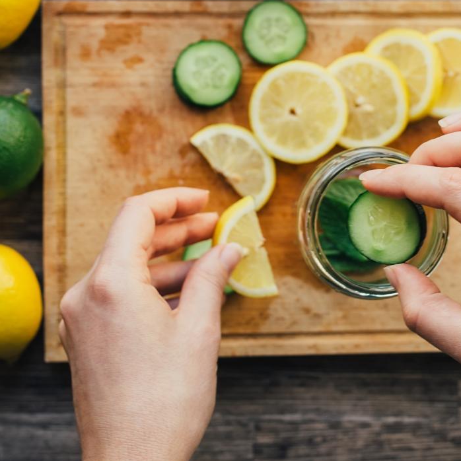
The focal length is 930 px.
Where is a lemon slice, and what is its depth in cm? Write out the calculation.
Pixel: (298, 111)
Endpoints: (298, 60), (298, 162)
Apparent size = 162 − 60 = 102 px
Actual size ≈ 6.4 cm
Distance = focal length × actual size ÷ apparent size = 930 × 6.4 ÷ 102 = 58.4 cm
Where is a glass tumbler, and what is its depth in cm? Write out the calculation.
Pixel: (374, 271)
Endpoints: (321, 163), (395, 293)
Apparent size = √((395 − 321)² + (293 − 163)²) = 150 px
Actual size ≈ 8.5 cm
Distance = focal length × actual size ÷ apparent size = 930 × 8.5 ÷ 150 = 52.7 cm
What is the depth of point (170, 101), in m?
0.60
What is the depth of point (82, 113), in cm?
59.5
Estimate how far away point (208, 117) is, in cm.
60.2
